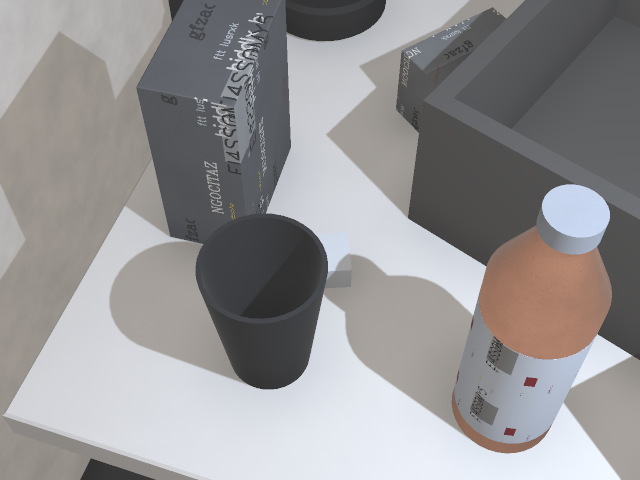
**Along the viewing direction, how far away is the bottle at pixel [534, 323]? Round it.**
The depth is 43cm.

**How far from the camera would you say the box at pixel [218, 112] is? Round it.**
Close to 52cm.

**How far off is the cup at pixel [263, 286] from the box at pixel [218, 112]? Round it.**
Somewhere around 12cm.

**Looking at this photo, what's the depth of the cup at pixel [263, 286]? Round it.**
Approximately 57cm.

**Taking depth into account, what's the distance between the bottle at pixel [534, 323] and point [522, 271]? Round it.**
Just about 3cm.

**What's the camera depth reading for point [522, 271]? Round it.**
Approximately 43cm.

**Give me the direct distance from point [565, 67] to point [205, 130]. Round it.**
The distance is about 34cm.

